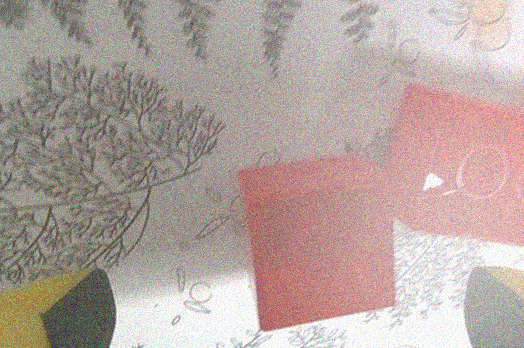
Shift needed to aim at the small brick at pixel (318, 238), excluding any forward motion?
Right by 0.6 cm, up by 0.5 cm
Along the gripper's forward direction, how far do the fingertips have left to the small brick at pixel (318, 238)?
Roughly 1.0 cm
